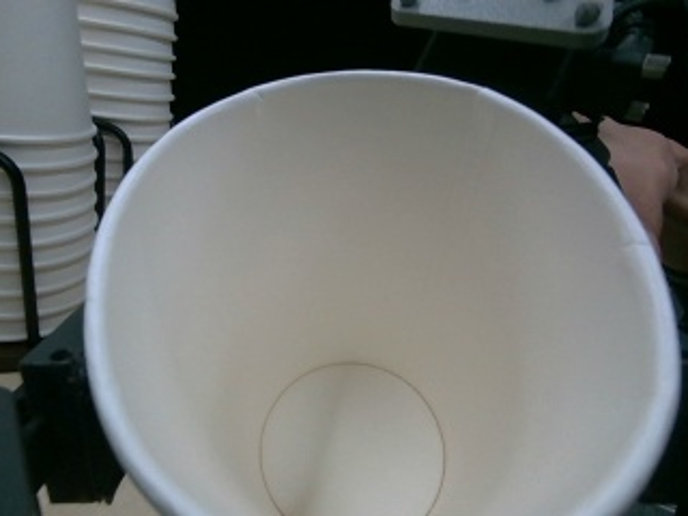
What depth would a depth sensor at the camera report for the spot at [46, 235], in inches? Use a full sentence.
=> In camera coordinates, the spot at [46, 235] has a depth of 9.6 inches.
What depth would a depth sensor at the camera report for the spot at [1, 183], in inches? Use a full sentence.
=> In camera coordinates, the spot at [1, 183] has a depth of 8.6 inches.
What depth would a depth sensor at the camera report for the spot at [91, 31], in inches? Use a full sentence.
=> In camera coordinates, the spot at [91, 31] has a depth of 10.7 inches.
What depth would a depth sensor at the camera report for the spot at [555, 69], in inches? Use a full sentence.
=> In camera coordinates, the spot at [555, 69] has a depth of 5.4 inches.
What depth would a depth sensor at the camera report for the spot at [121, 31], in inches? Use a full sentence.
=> In camera coordinates, the spot at [121, 31] has a depth of 11.2 inches.
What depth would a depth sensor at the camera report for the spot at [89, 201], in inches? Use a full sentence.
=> In camera coordinates, the spot at [89, 201] has a depth of 10.5 inches.
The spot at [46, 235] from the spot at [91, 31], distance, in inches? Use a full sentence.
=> Measured in 3D, the distance from the spot at [46, 235] to the spot at [91, 31] is 5.1 inches.
